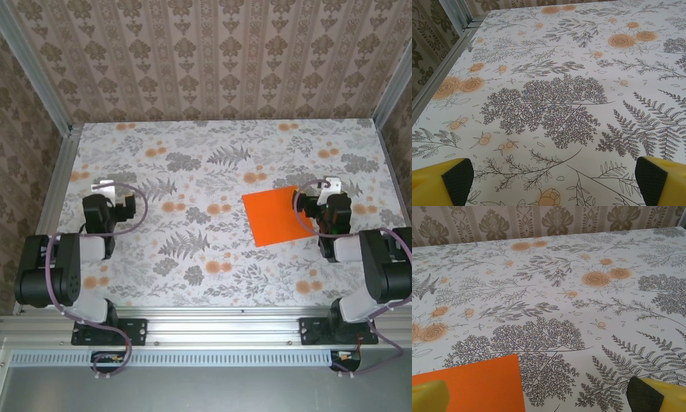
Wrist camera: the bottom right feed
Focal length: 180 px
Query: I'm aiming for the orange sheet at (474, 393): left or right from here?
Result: Left.
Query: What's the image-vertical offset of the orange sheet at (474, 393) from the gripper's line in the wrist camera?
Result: Down 6.8cm.
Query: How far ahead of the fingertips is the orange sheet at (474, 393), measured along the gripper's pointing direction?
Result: 5.9cm.
